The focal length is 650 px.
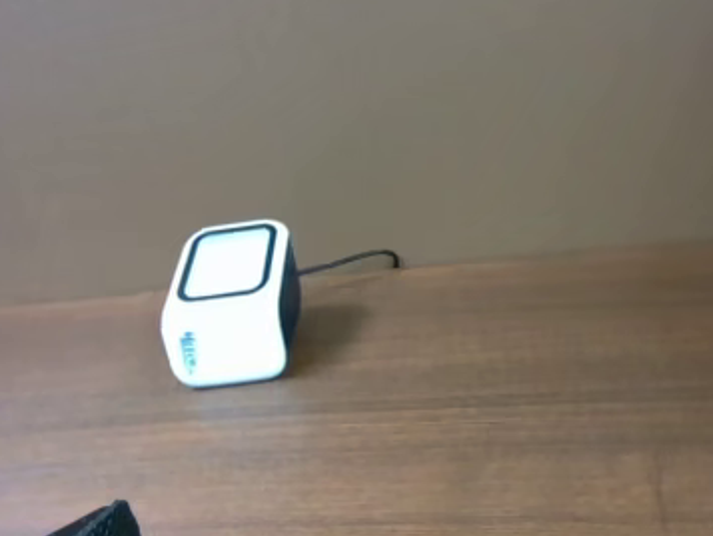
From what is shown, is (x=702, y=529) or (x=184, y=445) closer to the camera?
(x=702, y=529)

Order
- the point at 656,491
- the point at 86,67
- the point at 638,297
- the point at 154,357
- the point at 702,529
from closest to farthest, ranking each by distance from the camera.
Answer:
the point at 702,529, the point at 656,491, the point at 638,297, the point at 154,357, the point at 86,67

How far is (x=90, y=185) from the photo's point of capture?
2.237 feet

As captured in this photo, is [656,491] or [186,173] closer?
[656,491]

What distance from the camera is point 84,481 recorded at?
442 mm

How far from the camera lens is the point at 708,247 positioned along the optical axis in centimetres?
56.9

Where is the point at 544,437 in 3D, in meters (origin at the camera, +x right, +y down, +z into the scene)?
(0.115, 0.104, 0.382)

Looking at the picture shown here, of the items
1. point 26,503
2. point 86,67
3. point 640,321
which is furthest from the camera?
point 86,67

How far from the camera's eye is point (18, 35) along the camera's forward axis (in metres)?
0.629

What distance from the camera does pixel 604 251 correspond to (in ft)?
1.978

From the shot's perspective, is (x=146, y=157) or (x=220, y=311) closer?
(x=220, y=311)

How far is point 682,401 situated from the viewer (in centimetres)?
38.5

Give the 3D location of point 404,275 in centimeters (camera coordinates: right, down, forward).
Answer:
(4.9, 0.7, 63.9)

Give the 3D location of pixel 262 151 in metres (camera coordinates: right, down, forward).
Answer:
(-0.084, -0.108, 0.630)

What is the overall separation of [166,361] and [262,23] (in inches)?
11.74

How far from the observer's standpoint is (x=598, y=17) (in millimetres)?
519

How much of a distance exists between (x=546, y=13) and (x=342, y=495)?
0.409 meters

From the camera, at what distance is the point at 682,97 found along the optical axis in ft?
1.742

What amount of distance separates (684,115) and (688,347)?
0.221 m

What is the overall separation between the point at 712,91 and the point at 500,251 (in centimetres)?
23.5

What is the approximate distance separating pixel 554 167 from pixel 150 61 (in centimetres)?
37.2

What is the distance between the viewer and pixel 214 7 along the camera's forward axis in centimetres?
58.2

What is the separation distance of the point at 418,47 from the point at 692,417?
370mm
